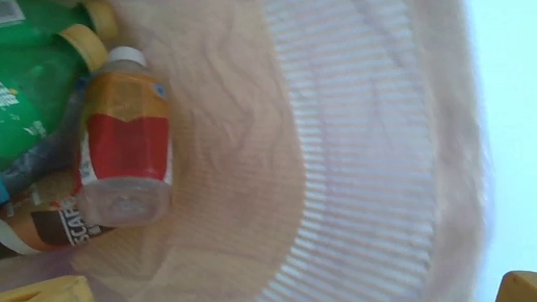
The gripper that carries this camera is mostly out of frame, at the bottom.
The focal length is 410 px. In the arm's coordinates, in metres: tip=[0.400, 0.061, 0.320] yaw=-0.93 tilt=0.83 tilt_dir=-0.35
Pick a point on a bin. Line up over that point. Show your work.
Bin: at (374, 152)
Where the gripper would land: (52, 190)
Gap right in the image ≈ 0.103 m
Gap up in the image ≈ 0.026 m
Image right, in the arm's axes = (cos(yaw), sin(yaw)) = (cos(-0.93), sin(-0.93)) = (0.598, -0.802)
Image up, in the arm's axes = (-sin(yaw), cos(yaw)) = (0.802, 0.598)
Move = gap right × image right + gap up × image up = 0.103 × (0.598, -0.802) + 0.026 × (0.802, 0.598) = (0.082, -0.067) m
Target = tip + move = (0.400, 0.061) + (0.082, -0.067) = (0.482, -0.006) m
Distance to move = √(0.082² + (-0.067)²) = 0.106 m
Lined up to begin with (within 0.02 m)? 0.106 ≥ 0.02, so no
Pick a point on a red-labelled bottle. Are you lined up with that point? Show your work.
Red-labelled bottle: at (125, 147)
Where the gripper would land: (52, 190)
Gap right in the image ≈ 0.028 m
Gap up in the image ≈ 0.030 m
Image right, in the arm's axes = (cos(yaw), sin(yaw)) = (cos(-0.93), sin(-0.93)) = (0.598, -0.802)
Image up, in the arm's axes = (-sin(yaw), cos(yaw)) = (0.802, 0.598)
Move = gap right × image right + gap up × image up = 0.028 × (0.598, -0.802) + 0.030 × (0.802, 0.598) = (0.041, -0.005) m
Target = tip + move = (0.400, 0.061) + (0.041, -0.005) = (0.441, 0.056) m
Distance to move = √(0.041² + (-0.005)²) = 0.041 m
Lined up (within 0.02 m)? 0.041 ≥ 0.02, so no
